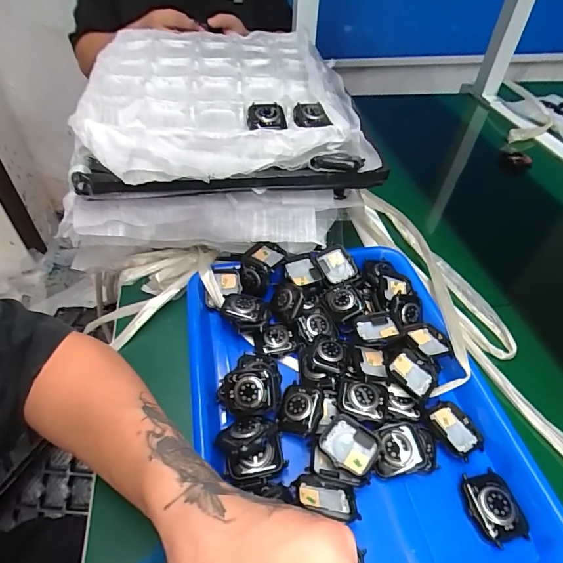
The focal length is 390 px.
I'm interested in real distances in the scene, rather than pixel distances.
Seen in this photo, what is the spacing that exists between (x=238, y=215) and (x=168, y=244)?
0.087 metres

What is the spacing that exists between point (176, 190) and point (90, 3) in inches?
33.97

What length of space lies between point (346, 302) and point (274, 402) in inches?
5.08

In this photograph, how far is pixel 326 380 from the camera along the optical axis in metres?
0.351

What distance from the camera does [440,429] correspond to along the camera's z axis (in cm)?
32.6

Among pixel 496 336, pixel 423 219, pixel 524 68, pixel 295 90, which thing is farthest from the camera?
pixel 524 68

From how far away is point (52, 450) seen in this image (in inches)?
29.49

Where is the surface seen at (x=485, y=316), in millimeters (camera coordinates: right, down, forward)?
(224, 39, 427)

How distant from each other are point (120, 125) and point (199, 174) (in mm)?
87

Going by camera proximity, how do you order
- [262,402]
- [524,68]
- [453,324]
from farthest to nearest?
[524,68], [453,324], [262,402]

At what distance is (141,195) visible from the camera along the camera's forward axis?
377 mm

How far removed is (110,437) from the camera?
9.80 inches

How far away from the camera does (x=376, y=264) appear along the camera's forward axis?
440mm

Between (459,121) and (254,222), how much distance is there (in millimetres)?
714

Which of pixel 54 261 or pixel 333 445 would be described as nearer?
pixel 333 445

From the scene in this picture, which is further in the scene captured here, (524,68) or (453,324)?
(524,68)

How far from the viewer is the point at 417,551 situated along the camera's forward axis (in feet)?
0.892

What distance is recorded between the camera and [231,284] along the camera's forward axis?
42.6cm

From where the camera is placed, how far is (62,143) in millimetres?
1461

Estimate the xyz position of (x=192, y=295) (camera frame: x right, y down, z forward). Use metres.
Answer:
(-0.095, 0.015, 0.417)

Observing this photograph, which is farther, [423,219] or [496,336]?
[423,219]

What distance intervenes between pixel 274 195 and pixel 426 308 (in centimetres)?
19.4

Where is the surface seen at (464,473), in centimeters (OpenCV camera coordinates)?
(14.3, 15.0, 30.4)
